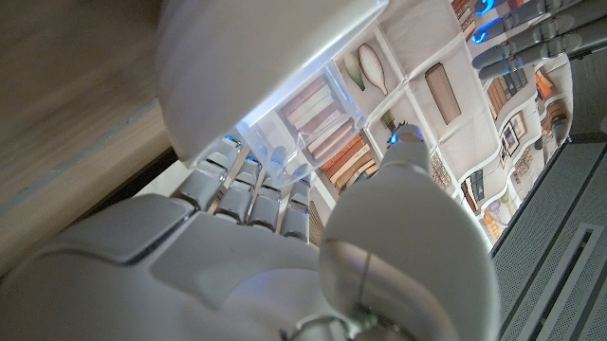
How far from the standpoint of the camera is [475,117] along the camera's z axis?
63.5 centimetres

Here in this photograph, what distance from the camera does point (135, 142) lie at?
9.27 inches

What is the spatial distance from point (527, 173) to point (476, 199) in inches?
11.68

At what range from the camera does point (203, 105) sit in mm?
78

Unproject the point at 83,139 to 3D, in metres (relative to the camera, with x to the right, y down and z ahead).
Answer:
(-0.159, -0.024, 0.155)

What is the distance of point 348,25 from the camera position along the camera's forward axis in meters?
0.068

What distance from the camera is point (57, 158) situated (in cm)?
15.2

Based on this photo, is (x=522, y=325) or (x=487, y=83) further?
(x=522, y=325)

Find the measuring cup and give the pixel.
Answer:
[284, 155]

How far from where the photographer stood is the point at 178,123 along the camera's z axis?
89mm

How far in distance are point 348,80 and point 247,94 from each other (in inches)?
18.60

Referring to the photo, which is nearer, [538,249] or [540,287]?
[540,287]

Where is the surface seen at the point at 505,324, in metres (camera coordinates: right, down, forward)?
(1.079, 0.724, 1.105)

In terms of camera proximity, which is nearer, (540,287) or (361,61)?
(361,61)

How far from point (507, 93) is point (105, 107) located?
1.050 metres

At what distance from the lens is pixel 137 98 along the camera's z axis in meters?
0.159

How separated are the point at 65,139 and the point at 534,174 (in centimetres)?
124.8

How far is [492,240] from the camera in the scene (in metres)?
0.731
